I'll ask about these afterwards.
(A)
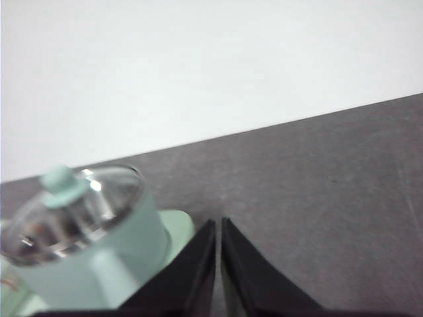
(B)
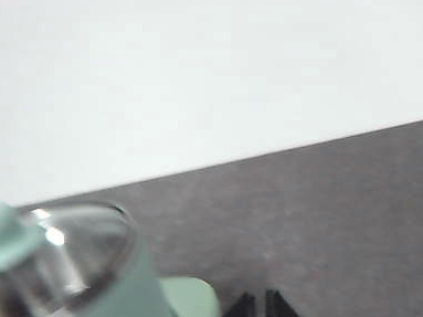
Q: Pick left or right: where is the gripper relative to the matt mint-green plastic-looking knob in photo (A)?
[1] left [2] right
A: [2] right
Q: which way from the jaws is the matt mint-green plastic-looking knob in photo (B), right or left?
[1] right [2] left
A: [2] left
